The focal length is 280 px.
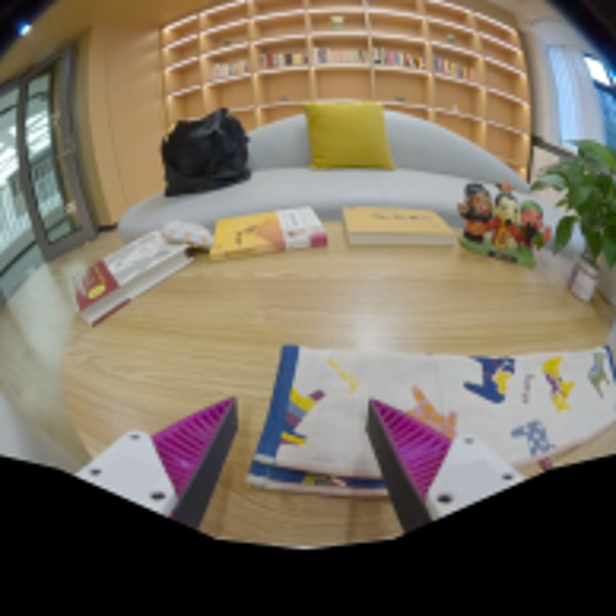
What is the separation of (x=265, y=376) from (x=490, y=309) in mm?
306

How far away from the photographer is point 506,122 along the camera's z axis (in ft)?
6.059

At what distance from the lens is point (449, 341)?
0.289 meters

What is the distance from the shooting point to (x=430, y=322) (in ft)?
1.035

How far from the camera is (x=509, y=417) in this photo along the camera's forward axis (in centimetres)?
19.7

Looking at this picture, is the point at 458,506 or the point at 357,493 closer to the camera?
the point at 458,506

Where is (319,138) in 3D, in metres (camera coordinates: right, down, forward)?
(0.054, -0.794, 1.129)

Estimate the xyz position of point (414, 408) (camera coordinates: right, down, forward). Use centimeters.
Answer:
(9.5, 9.0, 22.6)

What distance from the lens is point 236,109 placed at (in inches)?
87.66

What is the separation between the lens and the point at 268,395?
0.826 ft

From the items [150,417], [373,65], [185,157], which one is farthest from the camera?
[373,65]

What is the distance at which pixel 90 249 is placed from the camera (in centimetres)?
165.7

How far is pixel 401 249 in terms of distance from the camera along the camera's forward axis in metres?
0.459

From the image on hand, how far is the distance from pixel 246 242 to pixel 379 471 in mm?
401

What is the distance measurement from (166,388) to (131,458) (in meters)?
0.199

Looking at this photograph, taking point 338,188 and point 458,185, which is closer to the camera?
point 338,188

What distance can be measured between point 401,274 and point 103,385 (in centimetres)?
43.2

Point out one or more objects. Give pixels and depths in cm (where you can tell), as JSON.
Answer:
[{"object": "yellow cushion", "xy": [350, 134], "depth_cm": 111.1}, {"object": "towel", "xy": [458, 395], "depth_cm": 22.8}, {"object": "wooden table", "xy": [268, 309], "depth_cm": 34.8}, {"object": "black bag", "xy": [207, 150], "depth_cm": 87.7}, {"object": "grey sofa", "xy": [344, 185], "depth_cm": 94.4}, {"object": "green plant", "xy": [608, 198]}]
